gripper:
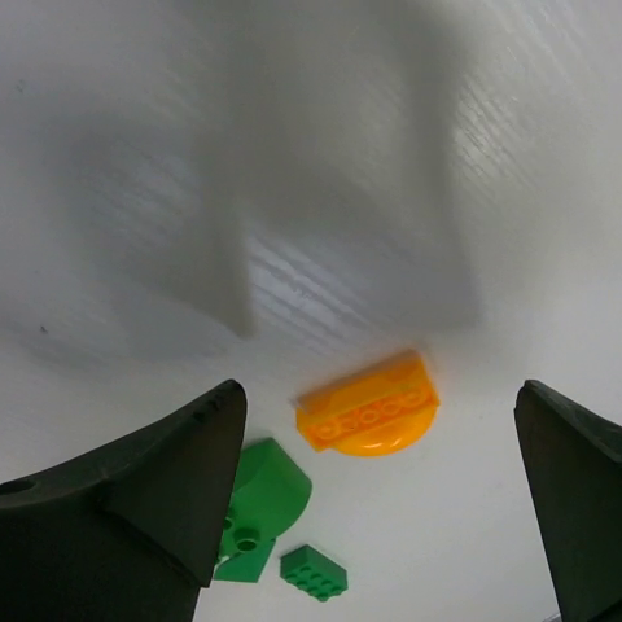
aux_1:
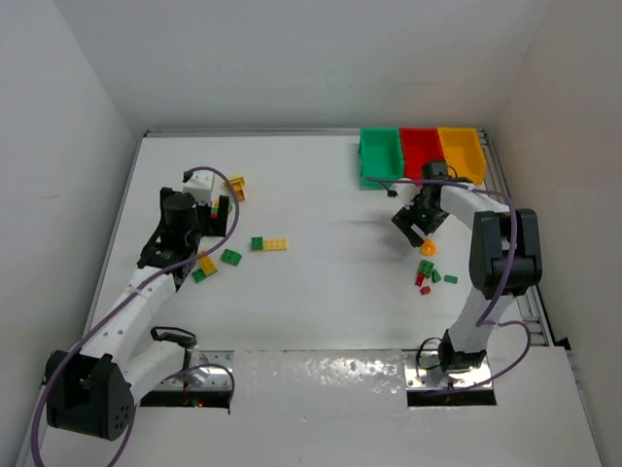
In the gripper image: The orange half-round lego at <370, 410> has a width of 3.2 cm.
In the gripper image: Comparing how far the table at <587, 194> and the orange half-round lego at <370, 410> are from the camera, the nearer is the table.
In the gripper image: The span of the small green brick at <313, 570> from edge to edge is 1.8 cm.
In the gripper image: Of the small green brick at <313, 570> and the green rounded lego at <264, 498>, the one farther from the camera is the small green brick.
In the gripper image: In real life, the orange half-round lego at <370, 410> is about 4.8 cm long.
